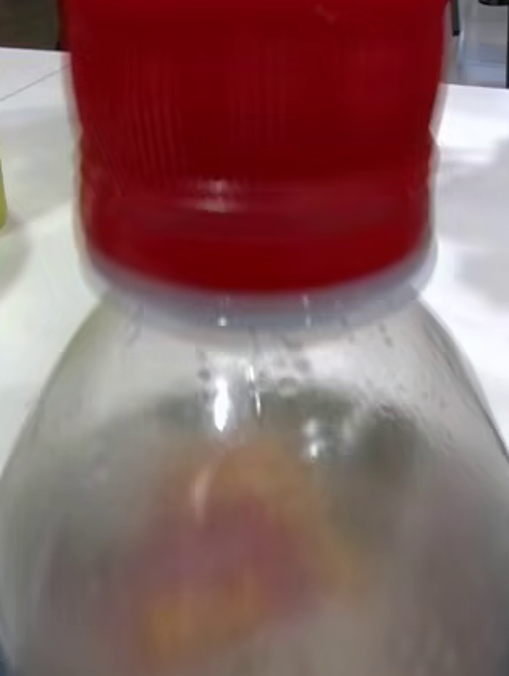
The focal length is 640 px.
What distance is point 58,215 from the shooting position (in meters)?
0.462

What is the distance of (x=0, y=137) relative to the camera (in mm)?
584

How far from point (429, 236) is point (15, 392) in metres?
0.281

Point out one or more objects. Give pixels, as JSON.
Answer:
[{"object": "red cap", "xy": [252, 105]}]

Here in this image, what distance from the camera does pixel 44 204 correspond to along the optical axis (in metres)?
0.477

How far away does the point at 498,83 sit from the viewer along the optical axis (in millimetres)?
2301

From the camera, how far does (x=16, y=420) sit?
29.9 centimetres

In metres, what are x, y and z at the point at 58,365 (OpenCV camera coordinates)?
(-0.096, 0.013, 0.317)

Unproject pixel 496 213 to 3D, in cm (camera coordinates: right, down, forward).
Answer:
(18.2, -9.3, 46.7)

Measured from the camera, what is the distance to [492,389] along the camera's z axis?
1.027ft

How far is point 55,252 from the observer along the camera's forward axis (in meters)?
0.420

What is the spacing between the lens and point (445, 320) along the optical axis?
0.359 m
